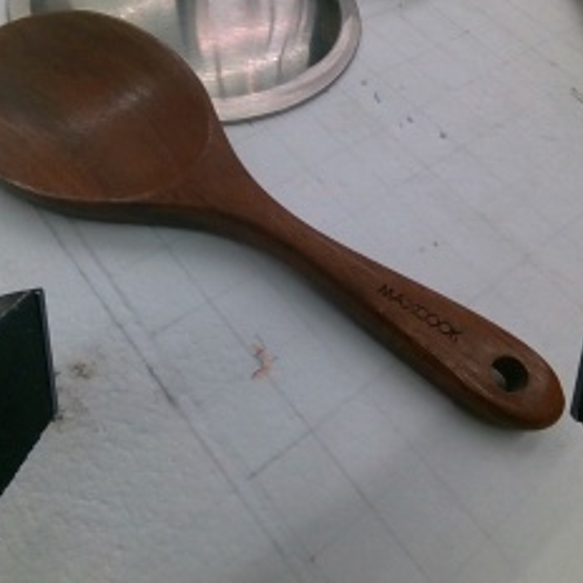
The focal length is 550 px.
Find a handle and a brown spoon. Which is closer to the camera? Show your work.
Handle: pixel (463, 353), depth ≈ 14.8 cm
Brown spoon: pixel (84, 116), depth ≈ 17.5 cm
Depths: 14.8 < 17.5
Closer to the camera: handle
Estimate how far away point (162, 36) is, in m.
0.215
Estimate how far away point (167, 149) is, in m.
0.170
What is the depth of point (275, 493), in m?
0.137
